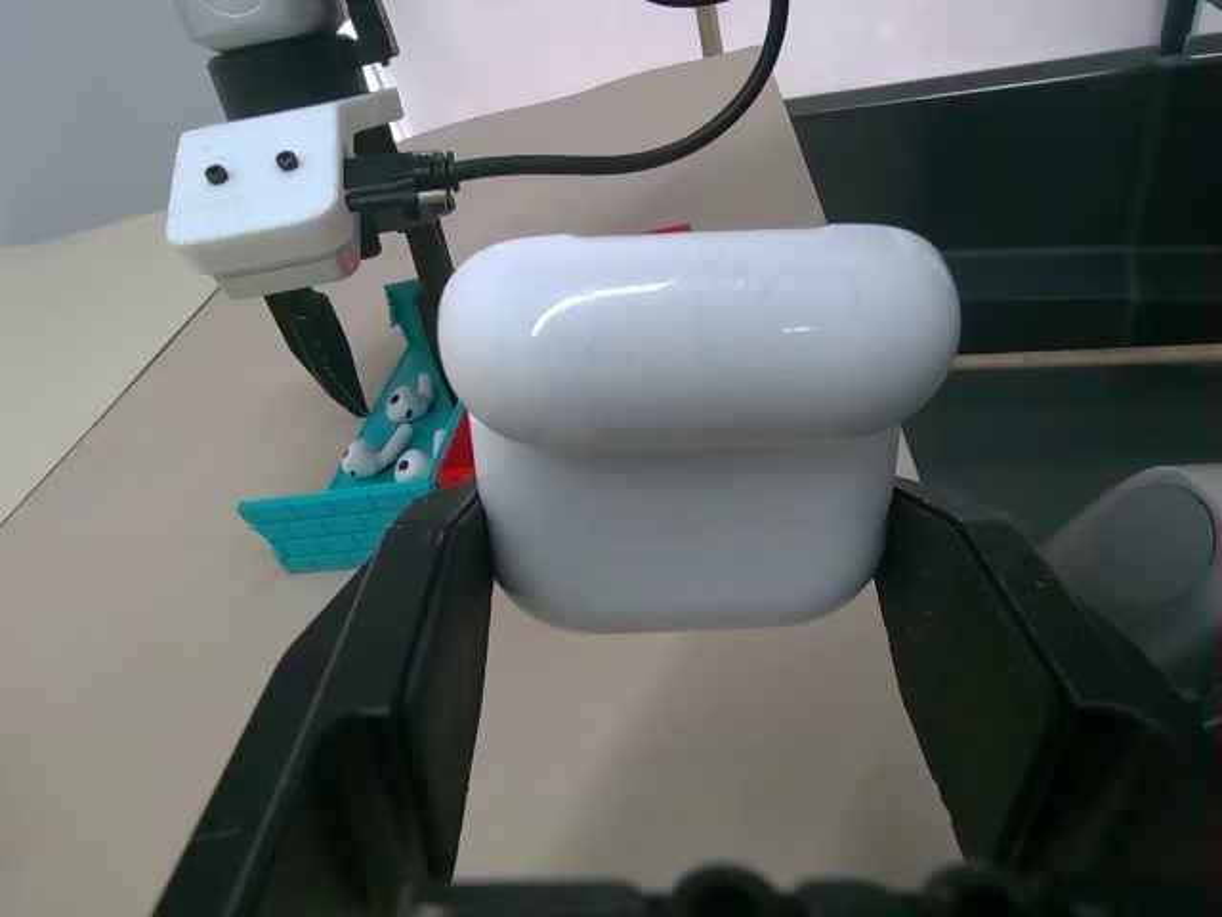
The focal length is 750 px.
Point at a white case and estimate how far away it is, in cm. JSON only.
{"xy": [699, 409], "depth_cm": 7.1}
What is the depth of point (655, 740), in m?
0.168
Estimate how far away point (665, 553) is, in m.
0.088
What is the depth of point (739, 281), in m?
0.070
